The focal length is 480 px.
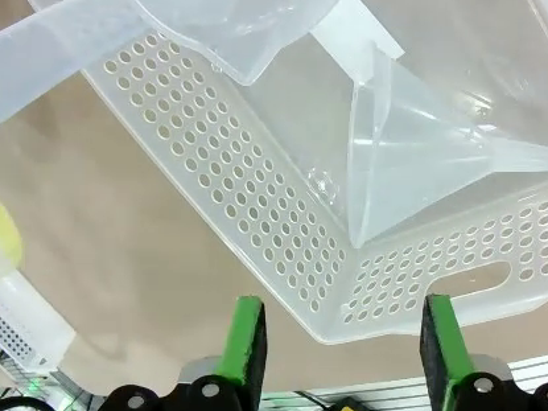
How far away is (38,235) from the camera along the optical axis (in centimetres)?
56.3

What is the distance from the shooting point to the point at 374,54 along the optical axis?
0.251 m

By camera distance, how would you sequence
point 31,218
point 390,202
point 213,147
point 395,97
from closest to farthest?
point 395,97 < point 213,147 < point 390,202 < point 31,218

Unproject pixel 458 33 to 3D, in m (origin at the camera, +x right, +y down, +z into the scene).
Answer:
(0.094, -0.089, 0.222)

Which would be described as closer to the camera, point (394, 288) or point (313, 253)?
point (394, 288)

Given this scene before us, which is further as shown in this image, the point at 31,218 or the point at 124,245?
the point at 31,218

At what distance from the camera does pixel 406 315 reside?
0.870 feet

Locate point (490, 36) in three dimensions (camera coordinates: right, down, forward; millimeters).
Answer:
(109, -87, 216)

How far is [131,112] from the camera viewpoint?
0.254 m

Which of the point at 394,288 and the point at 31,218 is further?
the point at 31,218

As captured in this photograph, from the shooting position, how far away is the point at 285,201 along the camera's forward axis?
0.313 metres

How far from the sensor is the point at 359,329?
284 mm

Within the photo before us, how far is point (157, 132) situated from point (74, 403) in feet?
5.755

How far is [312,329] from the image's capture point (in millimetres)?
298

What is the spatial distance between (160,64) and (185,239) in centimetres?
19.3

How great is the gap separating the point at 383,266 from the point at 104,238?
31.0 cm

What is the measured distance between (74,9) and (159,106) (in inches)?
3.65

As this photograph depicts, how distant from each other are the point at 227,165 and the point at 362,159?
84 mm

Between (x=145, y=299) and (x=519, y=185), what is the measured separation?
1.387 ft

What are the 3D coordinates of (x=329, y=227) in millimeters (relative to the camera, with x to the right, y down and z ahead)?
(39, 16, 333)

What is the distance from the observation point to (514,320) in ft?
1.066

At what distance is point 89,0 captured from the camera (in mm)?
186

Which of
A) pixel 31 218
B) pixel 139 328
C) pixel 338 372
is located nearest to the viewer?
pixel 338 372
